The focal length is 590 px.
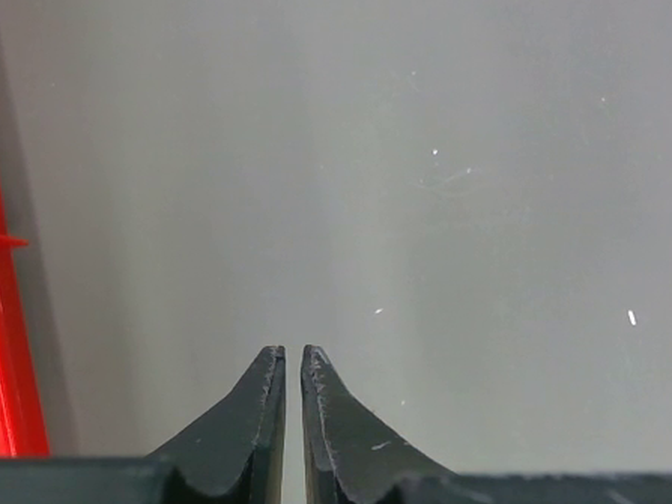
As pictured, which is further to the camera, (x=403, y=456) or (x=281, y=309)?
(x=281, y=309)

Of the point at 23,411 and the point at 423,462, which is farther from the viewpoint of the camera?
the point at 23,411

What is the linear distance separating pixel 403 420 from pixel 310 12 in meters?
0.228

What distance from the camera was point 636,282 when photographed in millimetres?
337

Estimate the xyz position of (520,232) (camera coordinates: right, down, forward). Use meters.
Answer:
(0.101, -0.010, 0.332)

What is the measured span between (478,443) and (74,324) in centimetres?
22.8

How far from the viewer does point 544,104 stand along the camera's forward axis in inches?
13.34

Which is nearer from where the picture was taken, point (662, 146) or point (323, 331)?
point (323, 331)

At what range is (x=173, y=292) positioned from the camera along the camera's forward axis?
0.310 m

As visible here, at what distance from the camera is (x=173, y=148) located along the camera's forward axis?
31.5 cm

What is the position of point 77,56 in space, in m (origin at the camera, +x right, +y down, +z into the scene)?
(-0.140, -0.106, 0.313)

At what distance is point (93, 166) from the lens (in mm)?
310

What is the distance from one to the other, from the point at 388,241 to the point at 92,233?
0.160 m

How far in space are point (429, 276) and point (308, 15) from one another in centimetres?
15.7

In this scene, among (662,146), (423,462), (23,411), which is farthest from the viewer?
(662,146)

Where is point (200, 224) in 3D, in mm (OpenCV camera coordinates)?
(-73, -14, 314)

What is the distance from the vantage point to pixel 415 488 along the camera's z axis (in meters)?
0.034

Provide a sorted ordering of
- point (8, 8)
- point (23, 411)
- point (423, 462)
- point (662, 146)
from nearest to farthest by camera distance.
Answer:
point (423, 462), point (23, 411), point (8, 8), point (662, 146)

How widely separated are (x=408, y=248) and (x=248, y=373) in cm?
21.5

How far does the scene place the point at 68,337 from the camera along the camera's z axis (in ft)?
0.989

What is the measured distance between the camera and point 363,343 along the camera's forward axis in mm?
319

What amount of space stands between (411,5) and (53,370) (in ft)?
0.915

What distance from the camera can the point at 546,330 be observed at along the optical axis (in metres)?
0.330
